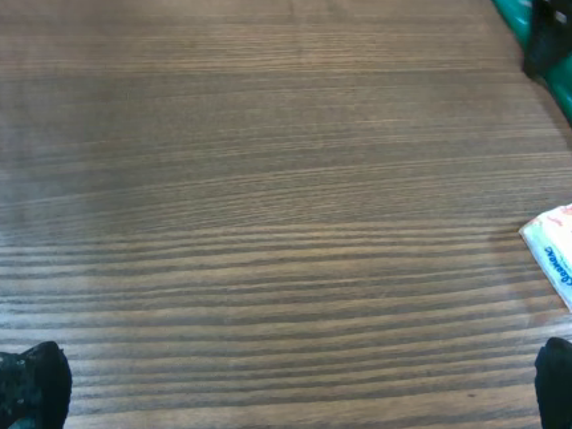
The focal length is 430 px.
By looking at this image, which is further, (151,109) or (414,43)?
(414,43)

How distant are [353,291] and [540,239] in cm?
11.0

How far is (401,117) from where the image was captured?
0.947 feet

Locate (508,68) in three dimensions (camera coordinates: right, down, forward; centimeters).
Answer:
(17.3, -11.3, 32.1)

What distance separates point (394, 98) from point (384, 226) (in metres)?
0.102

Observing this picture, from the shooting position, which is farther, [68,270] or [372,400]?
[68,270]

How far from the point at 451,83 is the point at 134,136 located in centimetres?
22.3

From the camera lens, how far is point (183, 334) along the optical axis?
213 mm

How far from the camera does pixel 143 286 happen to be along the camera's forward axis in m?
0.223

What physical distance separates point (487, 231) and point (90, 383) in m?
0.225

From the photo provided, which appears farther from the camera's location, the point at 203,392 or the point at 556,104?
the point at 556,104

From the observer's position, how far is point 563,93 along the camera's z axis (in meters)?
0.300

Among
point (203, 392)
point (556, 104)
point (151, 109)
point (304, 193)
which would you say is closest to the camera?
point (203, 392)

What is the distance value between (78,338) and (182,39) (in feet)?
0.687

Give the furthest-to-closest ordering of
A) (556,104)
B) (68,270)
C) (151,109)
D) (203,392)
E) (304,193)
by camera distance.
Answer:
(556,104) → (151,109) → (304,193) → (68,270) → (203,392)

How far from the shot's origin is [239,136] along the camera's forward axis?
27.2cm

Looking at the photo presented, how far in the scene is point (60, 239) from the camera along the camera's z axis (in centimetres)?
23.2

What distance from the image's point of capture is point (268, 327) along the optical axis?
0.711 ft

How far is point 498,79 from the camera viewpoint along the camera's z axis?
31.3 cm

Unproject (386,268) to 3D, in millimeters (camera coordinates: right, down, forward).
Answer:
(56, 30, 236)

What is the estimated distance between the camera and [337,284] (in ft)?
0.752

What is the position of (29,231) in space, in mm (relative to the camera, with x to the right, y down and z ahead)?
(-134, 9, 233)

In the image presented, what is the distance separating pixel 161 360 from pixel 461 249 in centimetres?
17.2
